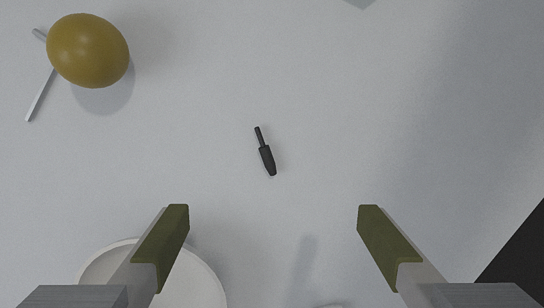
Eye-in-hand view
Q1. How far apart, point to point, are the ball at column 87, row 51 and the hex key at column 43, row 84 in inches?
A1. 2.5

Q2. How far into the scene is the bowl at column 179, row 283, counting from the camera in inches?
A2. 9.0

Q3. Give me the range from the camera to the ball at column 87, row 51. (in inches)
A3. 6.0

